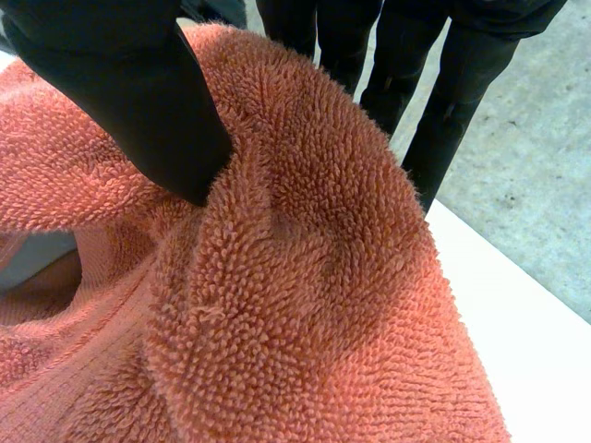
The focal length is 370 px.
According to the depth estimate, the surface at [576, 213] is 53 centimeters from the camera.
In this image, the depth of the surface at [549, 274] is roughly 57 centimeters.
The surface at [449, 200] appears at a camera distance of 64 centimeters.
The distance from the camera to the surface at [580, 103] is 51 centimeters.
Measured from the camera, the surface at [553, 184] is 55 centimeters away.
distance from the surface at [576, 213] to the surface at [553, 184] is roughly 5 centimeters
